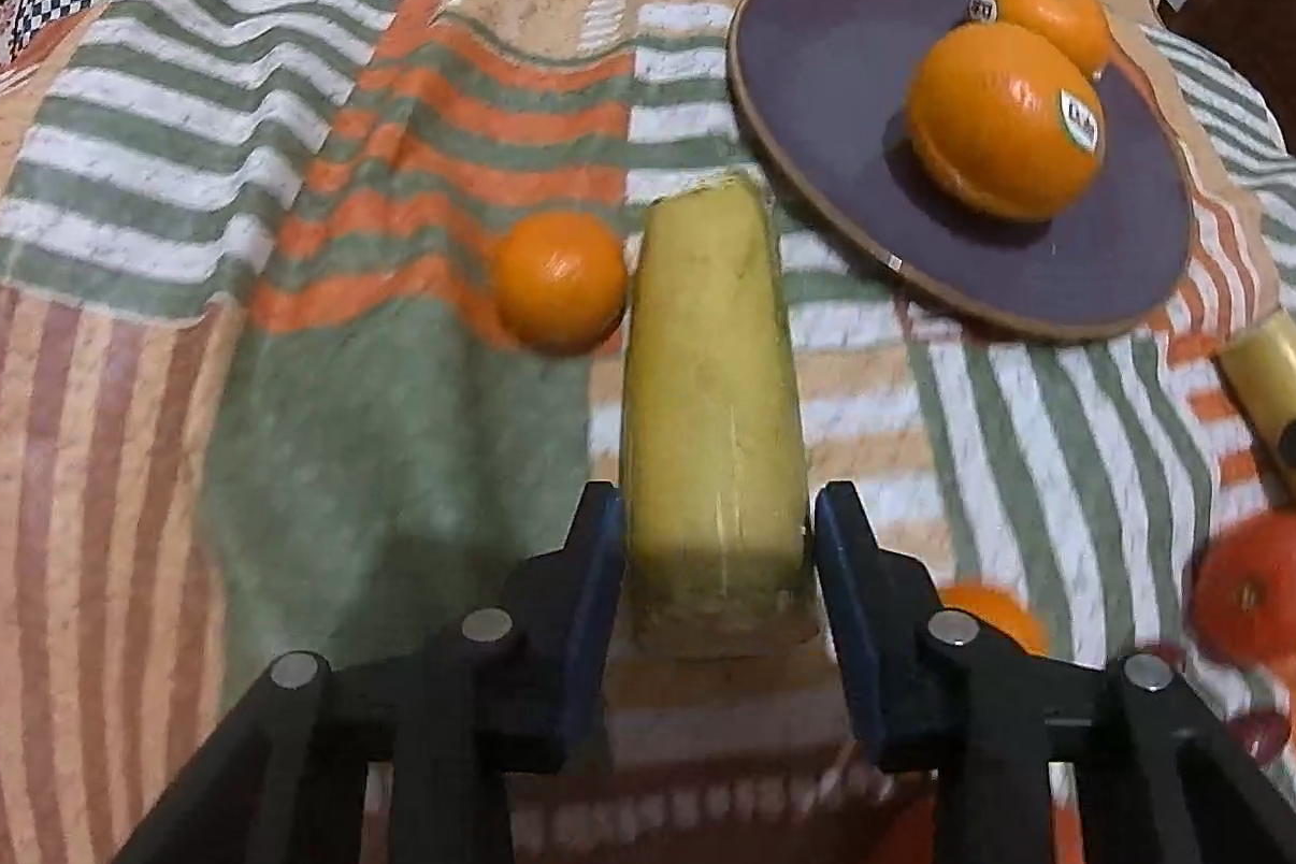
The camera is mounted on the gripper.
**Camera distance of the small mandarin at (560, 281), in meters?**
roughly 0.151 m

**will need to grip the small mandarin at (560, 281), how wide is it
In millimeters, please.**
roughly 35 mm

